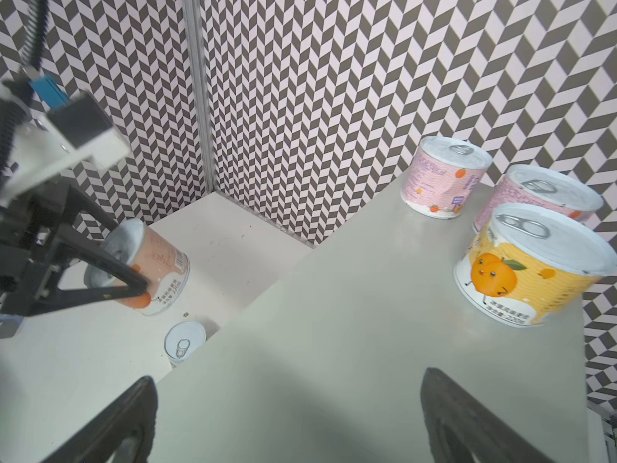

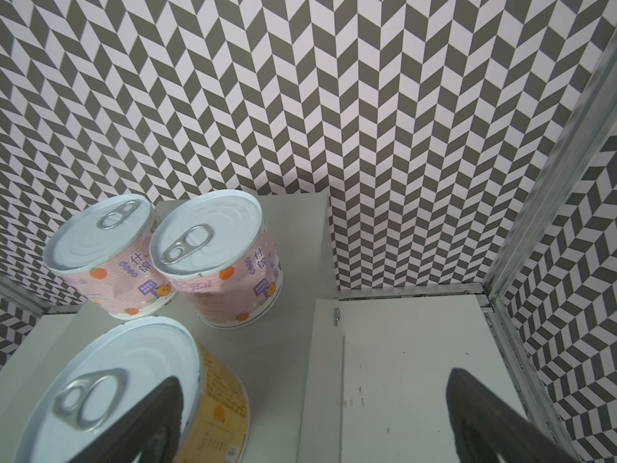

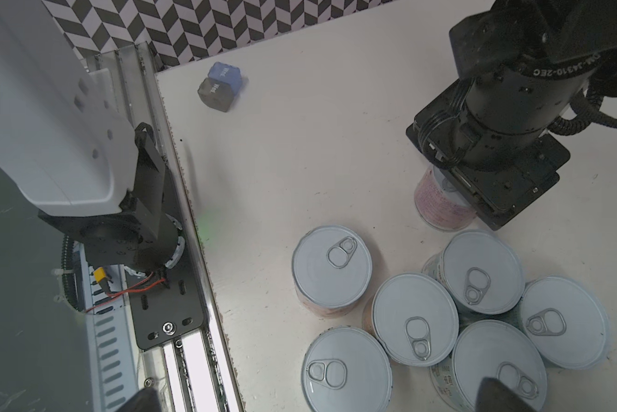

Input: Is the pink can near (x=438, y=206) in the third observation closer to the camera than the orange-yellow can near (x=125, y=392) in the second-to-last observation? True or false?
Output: False
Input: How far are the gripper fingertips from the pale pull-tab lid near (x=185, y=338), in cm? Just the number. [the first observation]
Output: 44
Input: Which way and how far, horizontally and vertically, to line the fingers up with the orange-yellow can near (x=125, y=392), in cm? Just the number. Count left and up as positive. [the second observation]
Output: [+8, -1]
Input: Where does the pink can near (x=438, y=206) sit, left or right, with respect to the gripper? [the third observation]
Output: right
